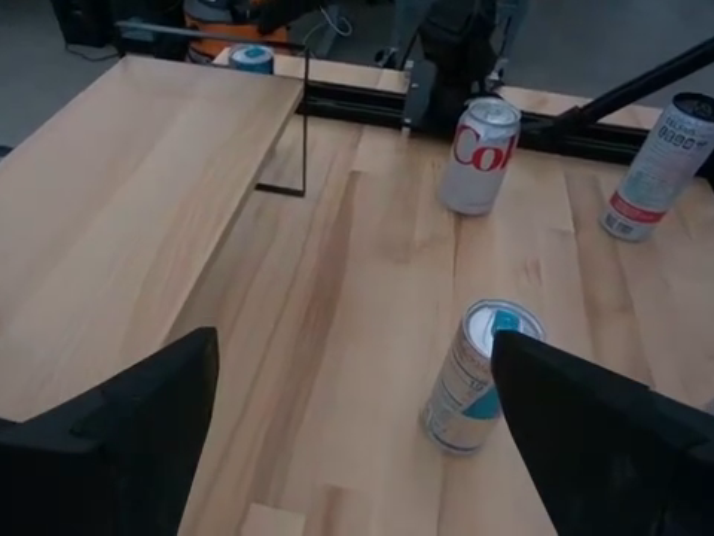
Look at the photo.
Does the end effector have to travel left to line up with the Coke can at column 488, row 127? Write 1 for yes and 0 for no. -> 0
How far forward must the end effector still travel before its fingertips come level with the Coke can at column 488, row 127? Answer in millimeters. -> 417 mm
